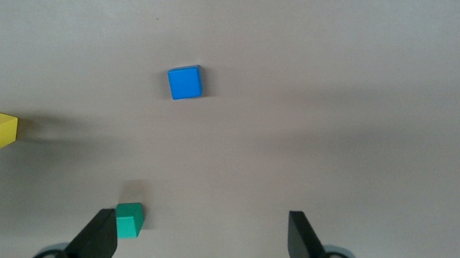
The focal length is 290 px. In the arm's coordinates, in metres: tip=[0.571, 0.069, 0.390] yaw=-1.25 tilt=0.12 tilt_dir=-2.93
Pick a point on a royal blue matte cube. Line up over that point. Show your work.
Royal blue matte cube: pixel (185, 78)
Where the gripper would land: (219, 95)
Gap right in the image: about -0.055 m
Gap up in the image: about 0.037 m
Image right, in the arm's axes = (cos(yaw), sin(yaw)) = (cos(-1.25), sin(-1.25)) = (0.315, -0.949)
Image up, in the arm's axes = (-sin(yaw), cos(yaw)) = (0.949, 0.315)
Move = gap right * image right + gap up * image up = -0.055 * (0.315, -0.949) + 0.037 * (0.949, 0.315) = (0.018, 0.064) m
Goal = tip + move = (0.571, 0.069) + (0.018, 0.064) = (0.589, 0.133) m
Length of the move = sqrt(0.018^2 + 0.064^2) = 0.066 m
Already lined up (within 0.02 m)? 0.066 >= 0.02, so no
